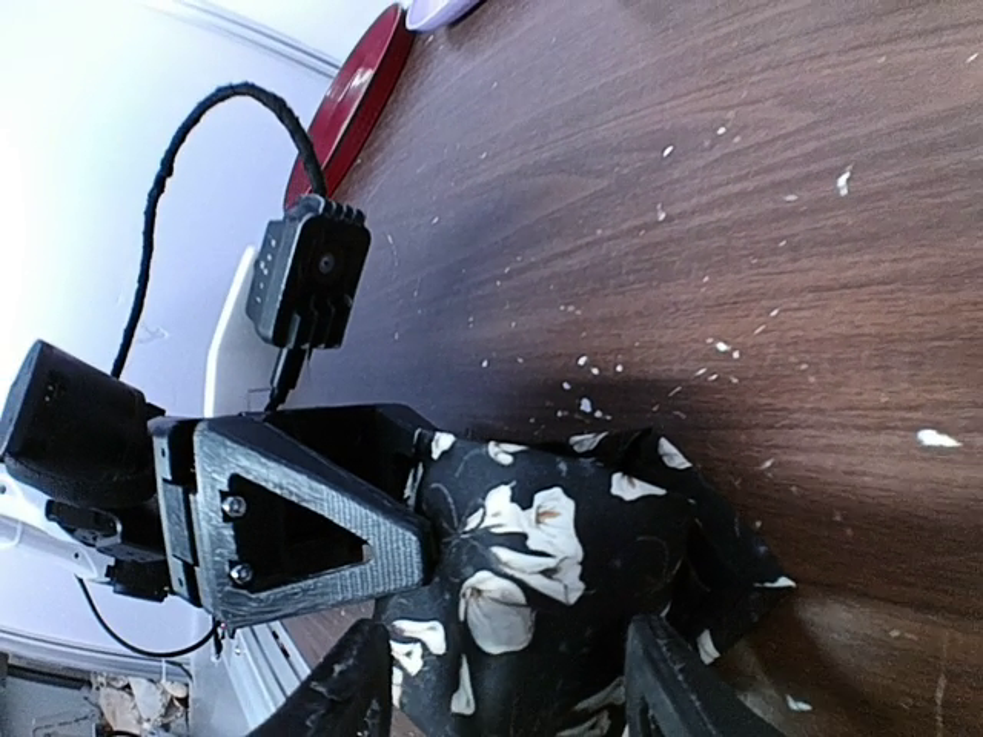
Question: Is the gripper going to be short of the fabric @ (589, 533) even after moving 20 mm in the direction it points?
Answer: no

Question: Relative to my fingertips, how far to the side is the fabric @ (589, 533)? Roughly is fine.
Answer: 15 mm right

Question: Gripper-frame vertical error to the fabric @ (589, 533)? Roughly is fine.
Answer: 24 mm up

